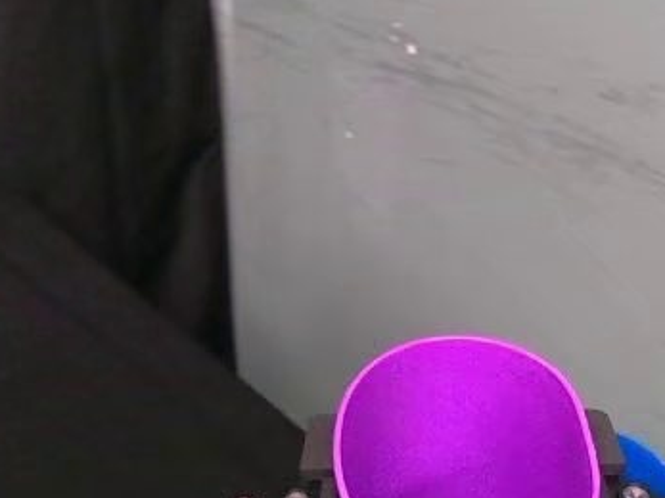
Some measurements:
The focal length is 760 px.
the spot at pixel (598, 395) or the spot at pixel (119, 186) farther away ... The spot at pixel (119, 186)
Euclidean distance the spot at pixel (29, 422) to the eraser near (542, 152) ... Not found
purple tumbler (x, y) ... (462, 460)
